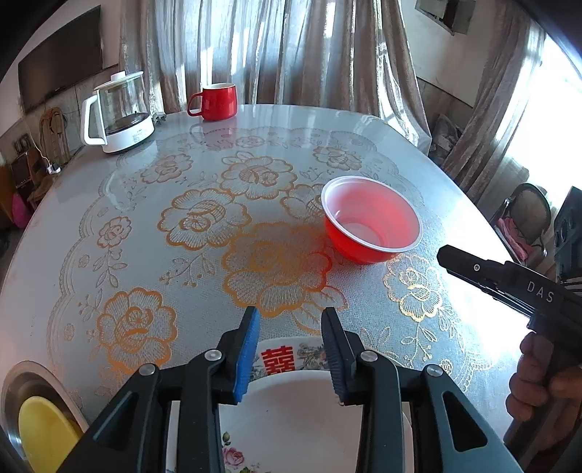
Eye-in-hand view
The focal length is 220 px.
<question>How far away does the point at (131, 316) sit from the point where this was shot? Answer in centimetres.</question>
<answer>~16.7 cm</answer>
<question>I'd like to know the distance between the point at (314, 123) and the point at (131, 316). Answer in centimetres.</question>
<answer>~53.8 cm</answer>
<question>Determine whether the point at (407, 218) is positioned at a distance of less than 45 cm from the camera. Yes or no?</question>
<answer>yes</answer>
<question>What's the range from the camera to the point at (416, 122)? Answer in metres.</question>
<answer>~1.401 m</answer>
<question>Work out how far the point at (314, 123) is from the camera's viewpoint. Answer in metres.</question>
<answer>~0.481 m</answer>
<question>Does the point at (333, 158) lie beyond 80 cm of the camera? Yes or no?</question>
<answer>no</answer>
